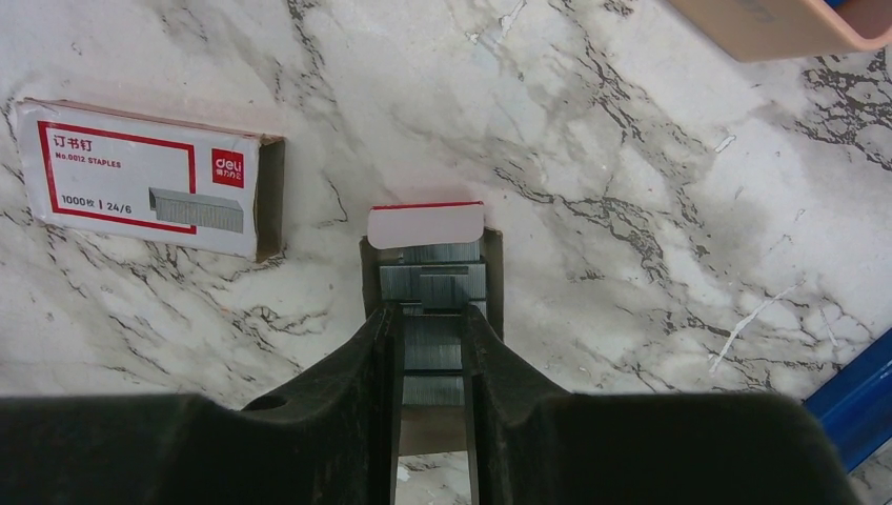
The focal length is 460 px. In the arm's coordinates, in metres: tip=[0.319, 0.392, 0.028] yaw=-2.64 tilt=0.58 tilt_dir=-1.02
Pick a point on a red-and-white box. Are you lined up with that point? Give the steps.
Red-and-white box: pixel (138, 176)
Spot straight below the gripper: (432, 312)
Gap right in the image ≈ -0.084 m
Gap up in the image ≈ 0.046 m
Image right, in the arm's axes = (cos(yaw), sin(yaw)) = (cos(-2.64), sin(-2.64)) = (-0.877, -0.481)
Image up, in the arm's axes = (-sin(yaw), cos(yaw)) = (0.481, -0.877)
Move = gap right * image right + gap up * image up = -0.084 * (-0.877, -0.481) + 0.046 * (0.481, -0.877) = (0.096, 0.000) m
Goal = tip + move = (0.319, 0.392) + (0.096, 0.000) = (0.415, 0.392) m
Length of the move = sqrt(0.096^2 + 0.000^2) = 0.096 m
Lined up (within 0.02 m)? 0.096 >= 0.02, so no
